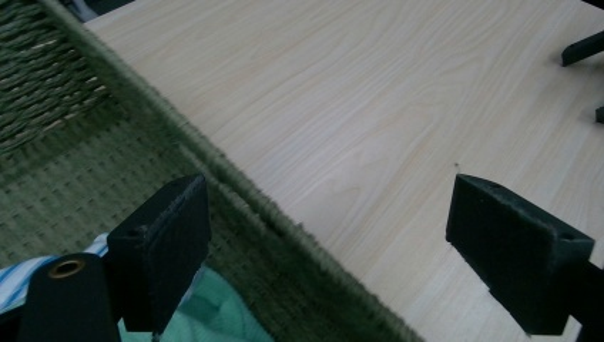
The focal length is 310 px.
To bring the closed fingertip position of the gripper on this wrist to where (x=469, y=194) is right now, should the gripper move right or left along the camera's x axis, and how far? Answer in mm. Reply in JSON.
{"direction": "right", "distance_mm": 38}

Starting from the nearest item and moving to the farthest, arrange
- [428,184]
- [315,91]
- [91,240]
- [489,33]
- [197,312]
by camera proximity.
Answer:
[197,312], [91,240], [428,184], [315,91], [489,33]

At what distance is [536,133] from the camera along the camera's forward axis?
1.005 ft

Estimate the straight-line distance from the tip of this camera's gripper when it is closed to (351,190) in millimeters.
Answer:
154

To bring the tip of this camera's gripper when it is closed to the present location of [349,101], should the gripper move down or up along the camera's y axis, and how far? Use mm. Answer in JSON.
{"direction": "up", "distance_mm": 78}

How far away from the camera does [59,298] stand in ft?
0.175

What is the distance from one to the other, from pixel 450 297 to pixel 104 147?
0.307m

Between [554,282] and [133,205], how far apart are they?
0.846 feet

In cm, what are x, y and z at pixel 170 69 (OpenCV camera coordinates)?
(-14.0, -10.8, 32.6)

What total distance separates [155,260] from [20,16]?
25.3 cm

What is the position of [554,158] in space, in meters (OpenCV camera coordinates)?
(0.240, -0.012, 0.292)

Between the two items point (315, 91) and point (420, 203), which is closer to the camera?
point (420, 203)

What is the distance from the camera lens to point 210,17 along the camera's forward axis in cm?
37.2

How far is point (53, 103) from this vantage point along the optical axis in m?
0.264

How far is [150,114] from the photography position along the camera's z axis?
0.578ft

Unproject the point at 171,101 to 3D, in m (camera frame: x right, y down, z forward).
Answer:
(-0.129, -0.068, 0.304)

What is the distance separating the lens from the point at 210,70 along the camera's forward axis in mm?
328

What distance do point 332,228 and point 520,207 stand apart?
18.1 centimetres

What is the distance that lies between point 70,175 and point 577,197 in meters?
0.437

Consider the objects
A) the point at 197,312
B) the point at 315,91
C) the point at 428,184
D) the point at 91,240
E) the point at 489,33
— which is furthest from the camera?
the point at 489,33

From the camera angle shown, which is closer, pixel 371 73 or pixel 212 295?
pixel 212 295

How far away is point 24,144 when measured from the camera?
10.50 inches

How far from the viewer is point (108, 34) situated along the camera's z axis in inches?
13.70

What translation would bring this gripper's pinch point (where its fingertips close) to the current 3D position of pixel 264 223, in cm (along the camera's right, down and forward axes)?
(-2.6, 1.5, 2.1)

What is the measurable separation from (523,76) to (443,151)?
0.526 ft

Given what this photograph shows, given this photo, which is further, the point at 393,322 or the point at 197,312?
the point at 197,312

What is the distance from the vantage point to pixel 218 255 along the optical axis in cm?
22.8
